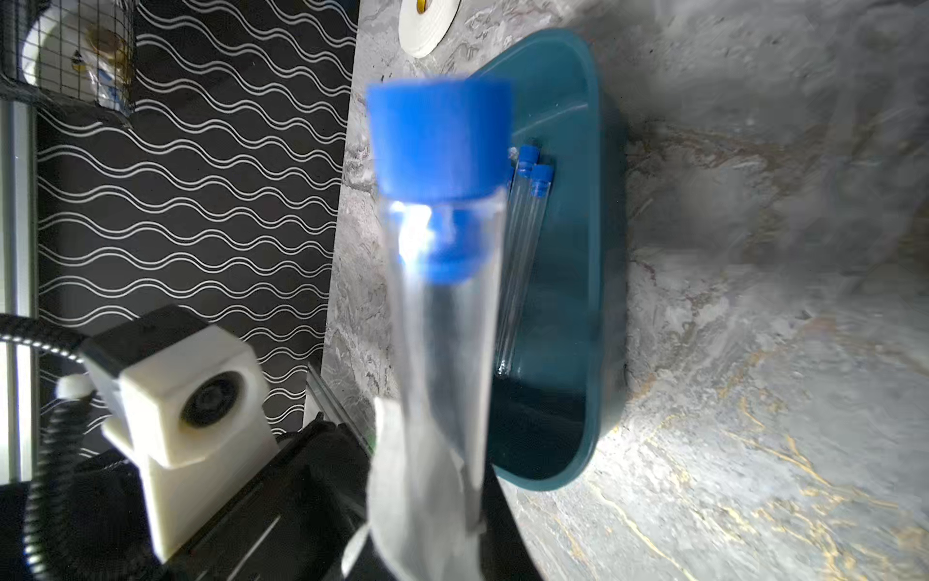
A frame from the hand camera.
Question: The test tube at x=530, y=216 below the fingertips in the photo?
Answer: No.

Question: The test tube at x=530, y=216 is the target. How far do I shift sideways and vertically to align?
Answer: Right: 6.2 centimetres and up: 1.8 centimetres.

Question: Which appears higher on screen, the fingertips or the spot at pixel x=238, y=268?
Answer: The spot at pixel x=238, y=268.

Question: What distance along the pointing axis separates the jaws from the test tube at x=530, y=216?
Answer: 19.2 centimetres.

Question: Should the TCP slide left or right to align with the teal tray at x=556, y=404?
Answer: Right.

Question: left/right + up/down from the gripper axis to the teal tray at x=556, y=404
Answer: Right: 7.7 centimetres and down: 9.2 centimetres.

